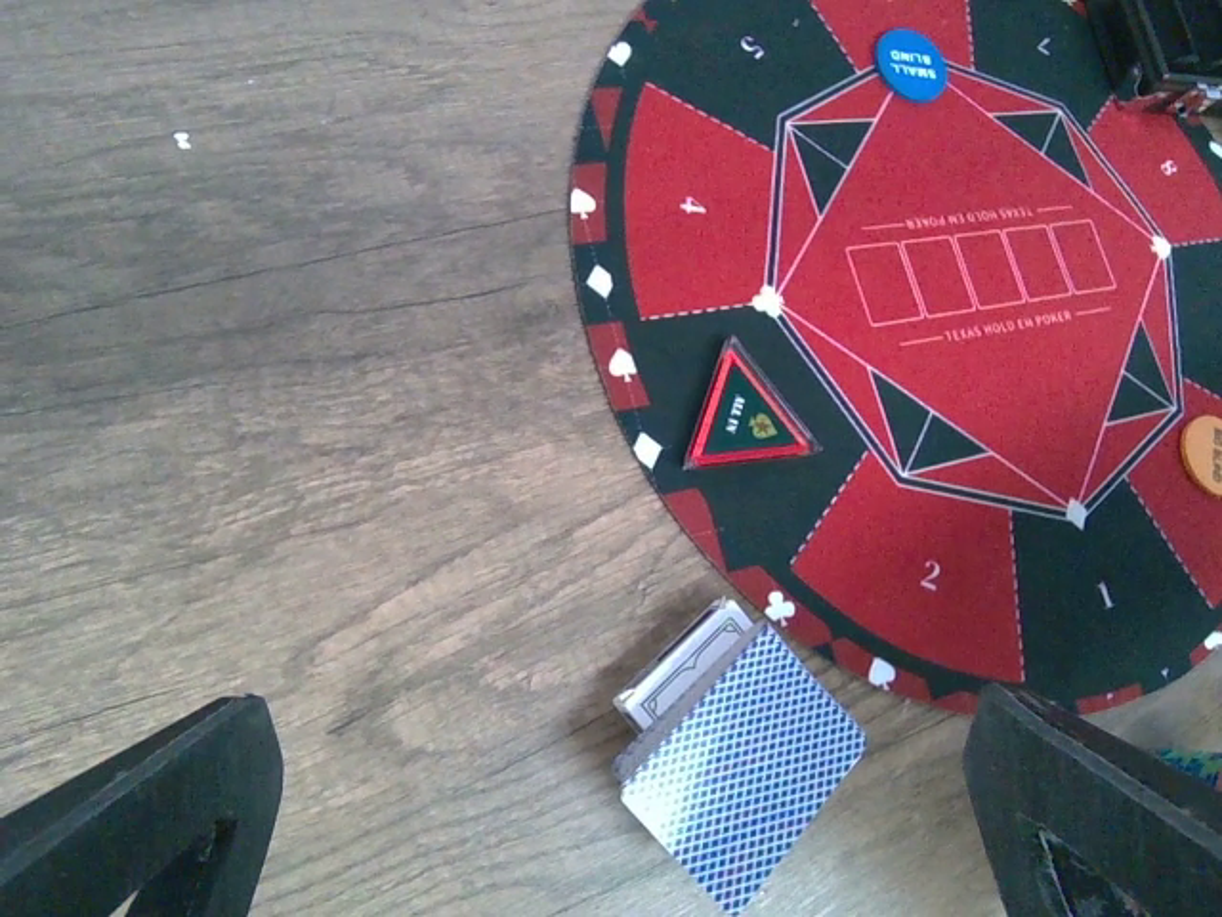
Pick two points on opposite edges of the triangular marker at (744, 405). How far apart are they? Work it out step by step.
True size ~ 6.1 cm
Endpoints: (736, 338), (751, 461)
Size in the image = sqrt((751 - 736)**2 + (461 - 338)**2) = 124 px
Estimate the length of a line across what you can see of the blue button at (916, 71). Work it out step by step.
True size ~ 4.8 cm
Endpoints: (882, 36), (938, 93)
Size in the image = sqrt((938 - 882)**2 + (93 - 36)**2) = 80 px
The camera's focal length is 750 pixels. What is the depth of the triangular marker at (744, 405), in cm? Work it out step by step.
Distance = focal length * true size / size in the image = 750 * 6.1 / 124 = 36.9 cm
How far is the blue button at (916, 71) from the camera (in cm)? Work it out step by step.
Distance = focal length * true size / size in the image = 750 * 4.8 / 80 = 45.0 cm
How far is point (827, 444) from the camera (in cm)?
37.0
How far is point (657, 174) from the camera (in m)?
0.38
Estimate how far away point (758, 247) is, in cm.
38.5
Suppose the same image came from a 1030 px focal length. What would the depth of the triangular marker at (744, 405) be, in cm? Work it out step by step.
Distance = focal length * true size / size in the image = 1030 * 6.1 / 124 = 50.7 cm
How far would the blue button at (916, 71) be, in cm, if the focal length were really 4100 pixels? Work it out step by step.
Distance = focal length * true size / size in the image = 4100 * 4.8 / 80 = 246.0 cm
